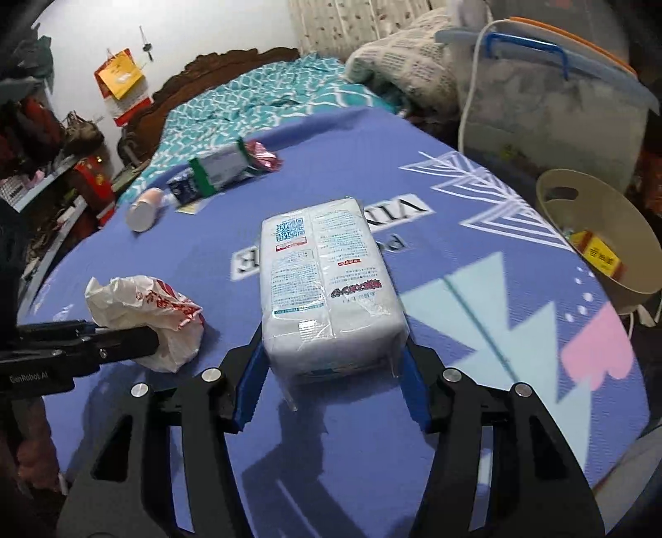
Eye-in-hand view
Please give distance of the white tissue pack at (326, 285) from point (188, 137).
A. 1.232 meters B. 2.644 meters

A.

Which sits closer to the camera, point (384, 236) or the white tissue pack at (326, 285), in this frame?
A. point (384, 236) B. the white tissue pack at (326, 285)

B.

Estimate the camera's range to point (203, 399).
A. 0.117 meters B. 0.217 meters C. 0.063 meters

C.

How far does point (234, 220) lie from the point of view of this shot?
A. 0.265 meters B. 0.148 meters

A.

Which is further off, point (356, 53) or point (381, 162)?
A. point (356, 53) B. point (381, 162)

A.

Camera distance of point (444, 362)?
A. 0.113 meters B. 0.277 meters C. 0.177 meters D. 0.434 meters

A.

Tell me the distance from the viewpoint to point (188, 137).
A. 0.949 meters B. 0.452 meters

A.

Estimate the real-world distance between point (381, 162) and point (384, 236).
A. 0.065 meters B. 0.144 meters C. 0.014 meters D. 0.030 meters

B.

